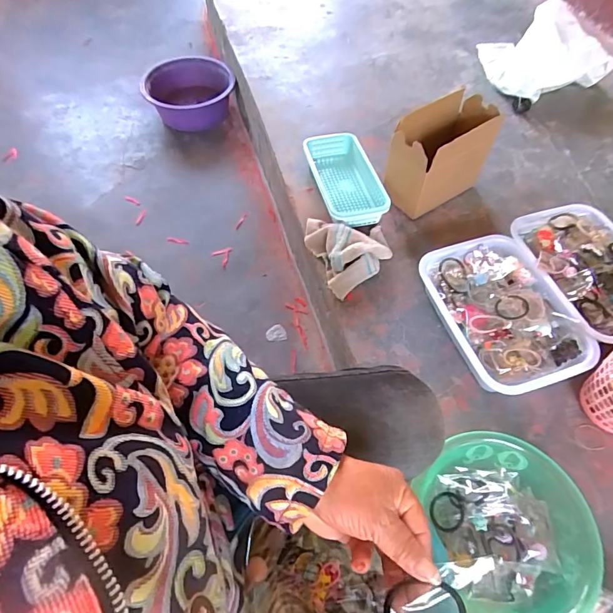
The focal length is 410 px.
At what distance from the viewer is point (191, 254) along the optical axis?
3.574 ft

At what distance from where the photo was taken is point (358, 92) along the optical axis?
113.1cm

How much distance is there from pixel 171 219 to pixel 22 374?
3.364 ft

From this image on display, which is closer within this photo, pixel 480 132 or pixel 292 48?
pixel 480 132

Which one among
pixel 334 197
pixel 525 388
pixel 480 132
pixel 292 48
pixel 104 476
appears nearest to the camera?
pixel 104 476

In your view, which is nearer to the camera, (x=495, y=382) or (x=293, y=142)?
(x=495, y=382)

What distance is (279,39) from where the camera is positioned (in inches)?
51.07

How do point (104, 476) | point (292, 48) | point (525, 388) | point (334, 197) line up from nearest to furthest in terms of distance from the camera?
point (104, 476) → point (525, 388) → point (334, 197) → point (292, 48)

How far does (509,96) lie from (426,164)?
1.817 feet

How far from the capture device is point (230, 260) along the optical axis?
3.573 ft

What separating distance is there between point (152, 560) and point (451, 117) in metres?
0.903

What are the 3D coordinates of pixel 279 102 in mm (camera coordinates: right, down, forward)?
(-75, -559, 1128)

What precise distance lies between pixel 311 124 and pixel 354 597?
39.69 inches

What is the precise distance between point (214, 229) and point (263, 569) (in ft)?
2.955

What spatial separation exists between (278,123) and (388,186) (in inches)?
15.14

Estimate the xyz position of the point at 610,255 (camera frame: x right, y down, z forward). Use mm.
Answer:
(547, -92, 741)

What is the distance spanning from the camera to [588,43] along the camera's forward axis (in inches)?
42.81

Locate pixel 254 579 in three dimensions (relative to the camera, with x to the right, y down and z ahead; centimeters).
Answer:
(-4.7, 24.4, 36.8)

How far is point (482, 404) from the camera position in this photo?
69.7 centimetres

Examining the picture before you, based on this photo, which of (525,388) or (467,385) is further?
(467,385)

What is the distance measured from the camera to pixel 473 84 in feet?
3.955

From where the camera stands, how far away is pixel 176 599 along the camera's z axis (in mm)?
203

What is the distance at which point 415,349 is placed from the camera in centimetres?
74.8
